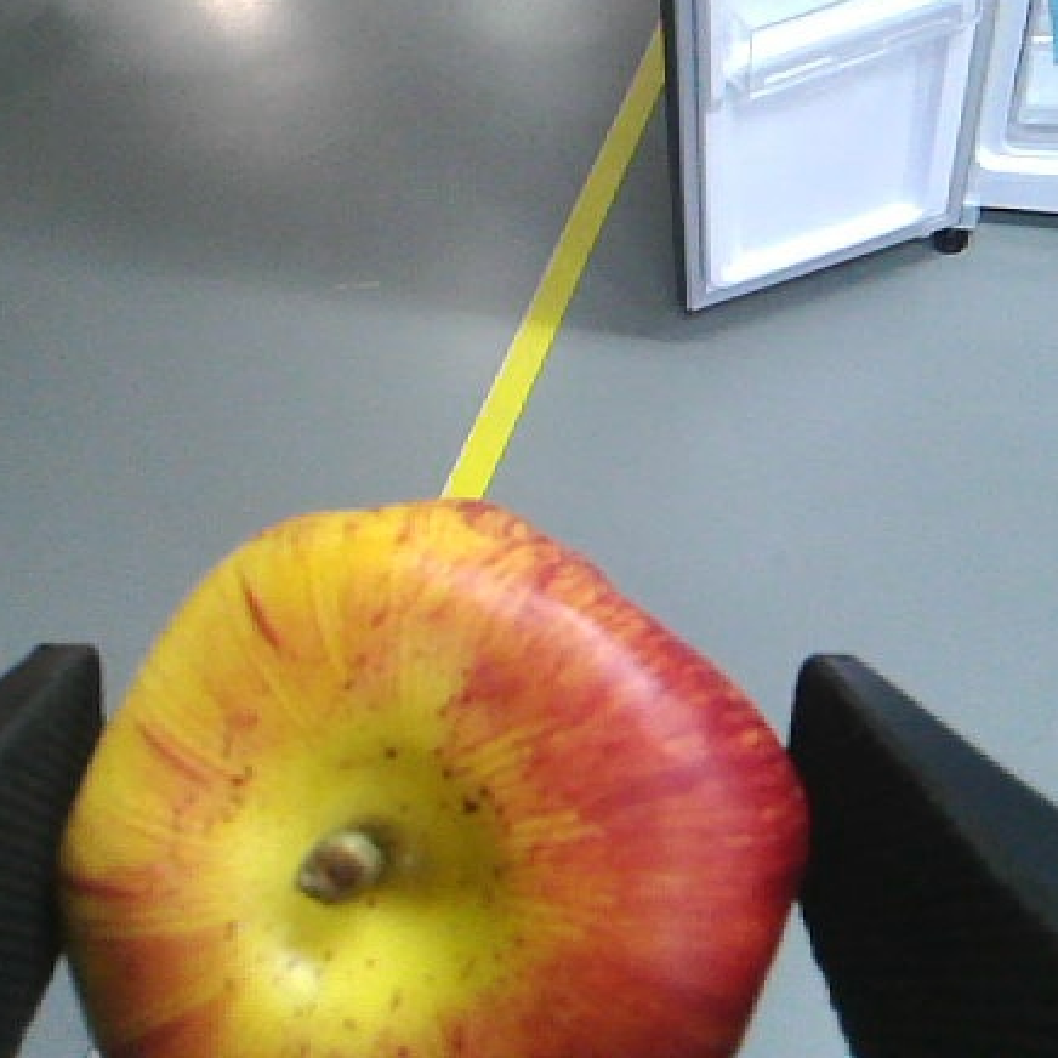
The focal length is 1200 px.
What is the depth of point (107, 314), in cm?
192.9
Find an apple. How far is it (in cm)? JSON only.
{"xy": [421, 801], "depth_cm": 10.7}
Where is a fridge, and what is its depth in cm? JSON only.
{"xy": [896, 64], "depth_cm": 139.6}
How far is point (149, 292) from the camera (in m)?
1.946
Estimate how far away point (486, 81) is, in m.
2.153
